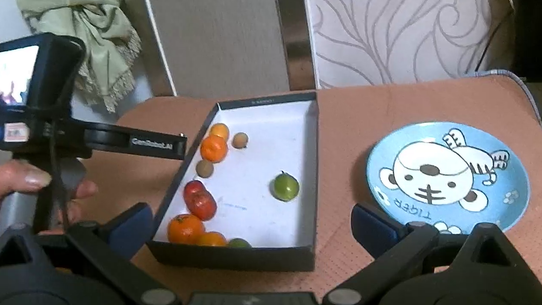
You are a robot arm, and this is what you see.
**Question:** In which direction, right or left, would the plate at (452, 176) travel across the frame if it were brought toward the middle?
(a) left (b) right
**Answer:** (a) left

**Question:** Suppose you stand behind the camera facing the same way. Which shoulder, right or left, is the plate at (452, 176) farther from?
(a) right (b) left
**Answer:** (b) left

